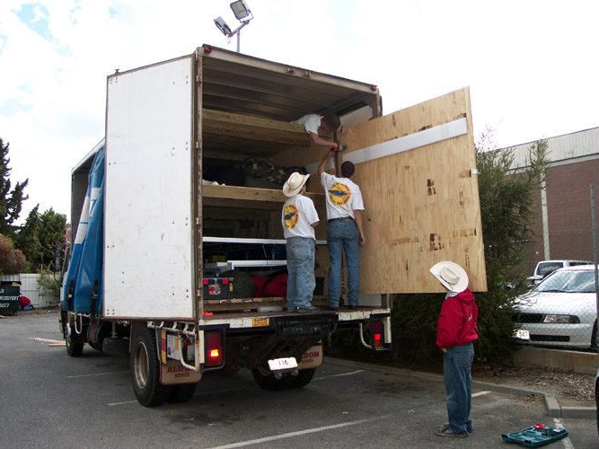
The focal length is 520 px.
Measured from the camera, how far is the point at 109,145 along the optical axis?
5702mm

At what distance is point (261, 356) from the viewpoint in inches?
216

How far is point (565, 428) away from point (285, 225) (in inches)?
138

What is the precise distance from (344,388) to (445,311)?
2.80 metres

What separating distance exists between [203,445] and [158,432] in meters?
0.63

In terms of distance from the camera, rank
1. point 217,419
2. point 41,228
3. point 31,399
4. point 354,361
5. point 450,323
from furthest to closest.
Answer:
1. point 41,228
2. point 354,361
3. point 31,399
4. point 217,419
5. point 450,323

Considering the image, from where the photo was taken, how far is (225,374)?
228 inches

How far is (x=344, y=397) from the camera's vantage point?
6402mm

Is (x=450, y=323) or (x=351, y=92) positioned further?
(x=351, y=92)

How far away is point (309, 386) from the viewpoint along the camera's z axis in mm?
7079

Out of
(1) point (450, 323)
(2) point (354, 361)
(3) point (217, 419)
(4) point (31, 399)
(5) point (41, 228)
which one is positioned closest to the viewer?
(1) point (450, 323)

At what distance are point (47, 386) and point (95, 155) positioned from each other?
3.35 meters

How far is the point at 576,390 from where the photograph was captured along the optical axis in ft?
20.3

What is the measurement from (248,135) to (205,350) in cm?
337

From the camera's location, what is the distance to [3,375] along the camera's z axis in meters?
8.11

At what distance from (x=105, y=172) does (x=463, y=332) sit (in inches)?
160

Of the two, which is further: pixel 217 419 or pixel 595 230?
pixel 595 230

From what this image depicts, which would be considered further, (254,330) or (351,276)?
(351,276)

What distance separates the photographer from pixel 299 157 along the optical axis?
7832 mm

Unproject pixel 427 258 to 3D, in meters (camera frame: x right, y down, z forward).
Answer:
(1.36, 0.36, 5.57)

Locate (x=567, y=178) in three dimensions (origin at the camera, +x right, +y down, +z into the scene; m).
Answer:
(15.15, -2.62, 29.55)

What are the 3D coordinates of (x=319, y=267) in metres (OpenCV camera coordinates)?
(0.27, 0.59, 7.17)

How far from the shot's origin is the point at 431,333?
7.75 m
